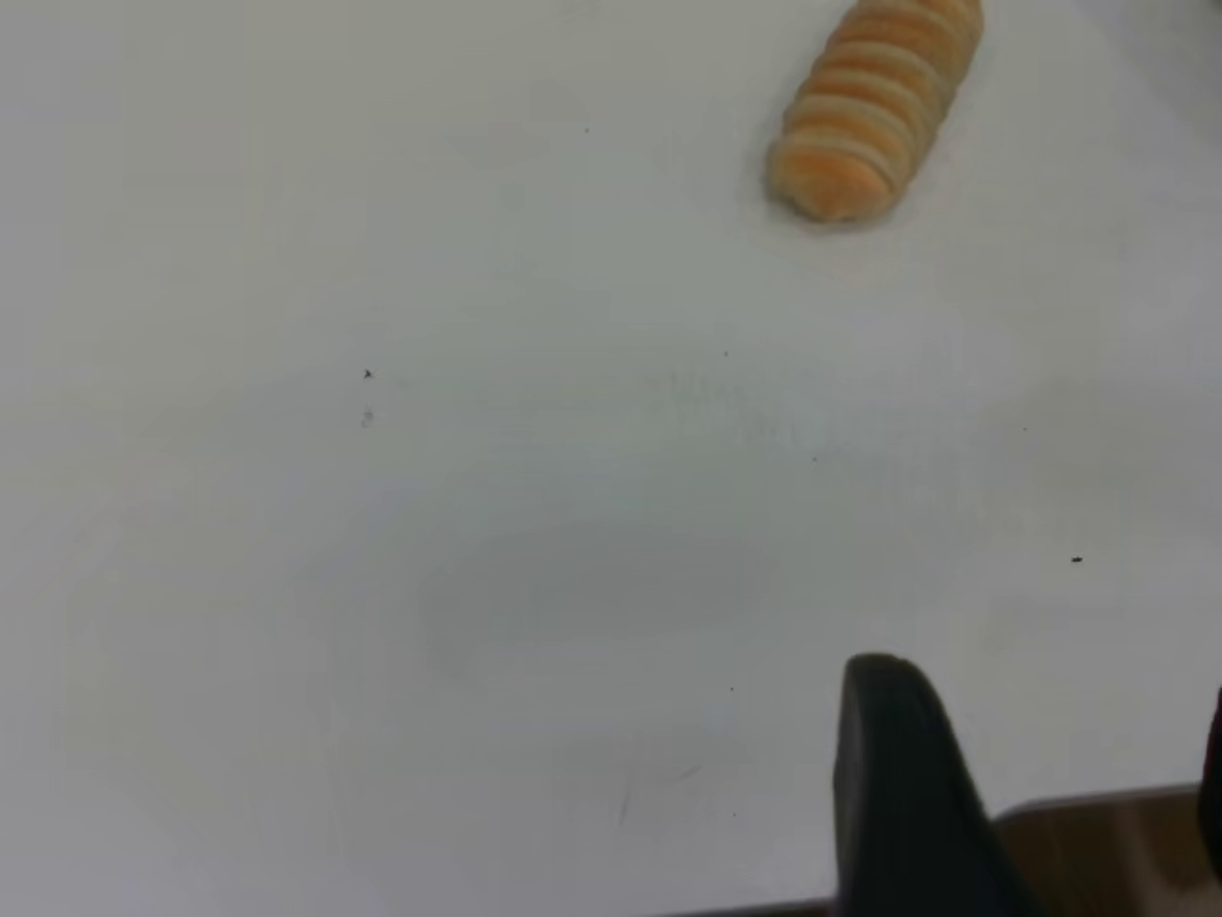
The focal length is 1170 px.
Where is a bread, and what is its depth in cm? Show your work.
Position in the image: (877, 106)
Opposite edges: (812, 67), (939, 133)
Span in pixels = sqrt((939 - 812)^2 + (133 - 67)^2) = 143 px
Physical span: about 6.5 cm
Distance from the camera = focal length * physical span / span in pixels = 1170 * 6.5 / 143 = 53.2 cm
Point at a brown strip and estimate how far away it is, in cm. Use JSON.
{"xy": [1129, 851], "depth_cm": 40.4}
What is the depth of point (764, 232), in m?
0.532
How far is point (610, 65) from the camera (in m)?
0.581
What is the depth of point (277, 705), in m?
0.434
